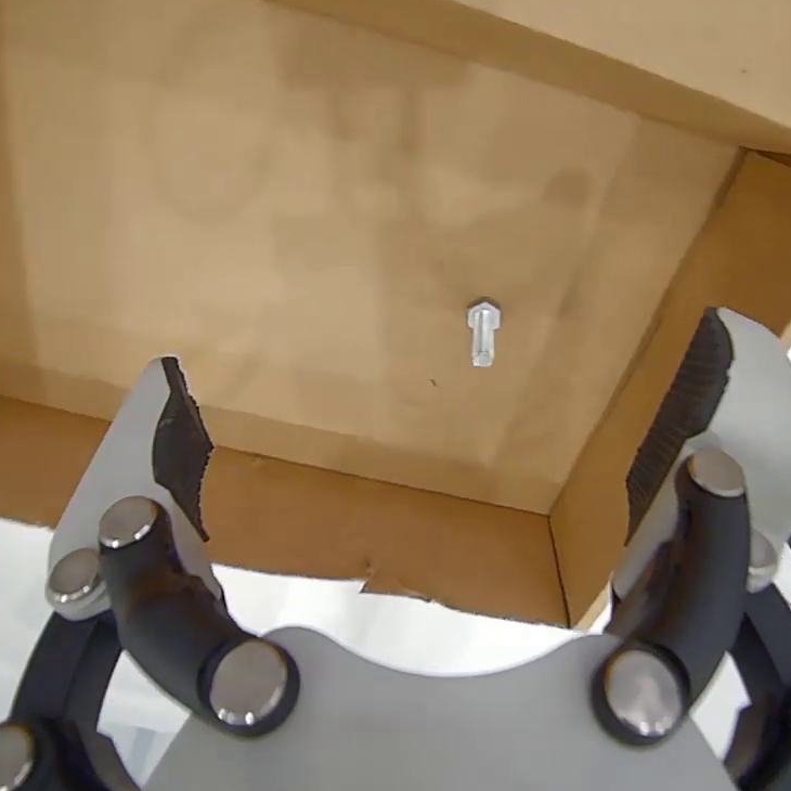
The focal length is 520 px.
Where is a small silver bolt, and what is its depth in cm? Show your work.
Position in the image: (482, 336)
Opposite edges: (483, 299), (483, 367)
Apparent span = 367 - 299 = 68 px
Physical span ~ 2.8 cm
Depth = focal length * physical span / apparent span = 520 * 2.8 / 68 = 21.4 cm
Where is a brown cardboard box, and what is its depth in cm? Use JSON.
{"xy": [219, 193], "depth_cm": 20.1}
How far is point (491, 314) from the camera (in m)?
0.21
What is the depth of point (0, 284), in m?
0.22
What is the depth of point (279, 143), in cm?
19.1
